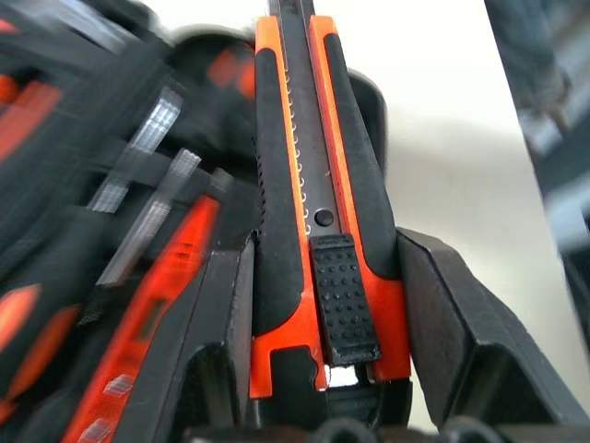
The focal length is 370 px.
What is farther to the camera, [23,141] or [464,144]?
[464,144]

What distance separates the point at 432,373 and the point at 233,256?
47 millimetres

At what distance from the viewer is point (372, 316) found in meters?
0.09

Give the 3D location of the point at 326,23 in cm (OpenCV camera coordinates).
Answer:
(1.4, -8.3, 15.3)

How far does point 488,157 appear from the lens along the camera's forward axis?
0.24 meters

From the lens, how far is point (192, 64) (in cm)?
20.6

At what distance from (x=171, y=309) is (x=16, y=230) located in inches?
4.06

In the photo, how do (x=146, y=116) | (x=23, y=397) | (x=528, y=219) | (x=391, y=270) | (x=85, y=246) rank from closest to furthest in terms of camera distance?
(x=391, y=270), (x=23, y=397), (x=85, y=246), (x=146, y=116), (x=528, y=219)

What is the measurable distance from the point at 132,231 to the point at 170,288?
32mm

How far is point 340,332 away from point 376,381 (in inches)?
0.53

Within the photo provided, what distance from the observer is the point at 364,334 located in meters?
0.08

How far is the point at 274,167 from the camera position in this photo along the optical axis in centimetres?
11.3

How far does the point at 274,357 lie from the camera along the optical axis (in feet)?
0.27

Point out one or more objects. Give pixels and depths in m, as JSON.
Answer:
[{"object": "utility knife", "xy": [317, 231], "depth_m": 0.104}]

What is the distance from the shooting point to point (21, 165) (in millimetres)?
144

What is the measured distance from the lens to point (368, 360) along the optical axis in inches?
3.21

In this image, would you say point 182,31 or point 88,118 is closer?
point 88,118

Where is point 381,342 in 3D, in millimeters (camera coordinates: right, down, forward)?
(20, 28, 84)
